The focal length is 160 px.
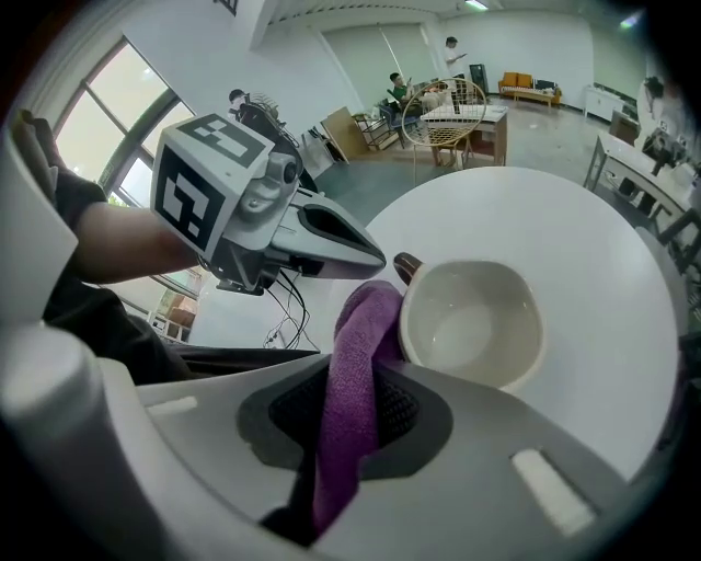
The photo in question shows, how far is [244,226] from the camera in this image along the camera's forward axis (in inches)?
3.92

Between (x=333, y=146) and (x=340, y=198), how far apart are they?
1.318 meters

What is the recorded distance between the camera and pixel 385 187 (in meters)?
1.452

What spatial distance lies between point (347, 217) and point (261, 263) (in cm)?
9.2

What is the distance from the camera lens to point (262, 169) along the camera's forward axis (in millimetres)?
100

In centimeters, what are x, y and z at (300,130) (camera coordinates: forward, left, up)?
(198.8, 74.2, 222.7)

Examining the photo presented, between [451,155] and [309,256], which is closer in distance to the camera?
[309,256]

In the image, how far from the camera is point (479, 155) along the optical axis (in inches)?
36.99

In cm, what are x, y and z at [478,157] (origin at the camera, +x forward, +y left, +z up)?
(96.3, -104.5, 97.0)

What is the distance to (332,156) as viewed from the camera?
7.772ft

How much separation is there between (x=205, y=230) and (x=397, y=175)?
180.8 cm

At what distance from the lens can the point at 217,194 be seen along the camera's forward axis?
0.276 feet

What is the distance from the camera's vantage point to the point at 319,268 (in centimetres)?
13.3

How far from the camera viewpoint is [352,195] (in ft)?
5.381

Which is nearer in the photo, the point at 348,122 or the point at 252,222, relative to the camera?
the point at 252,222

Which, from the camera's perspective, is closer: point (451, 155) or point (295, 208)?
point (295, 208)
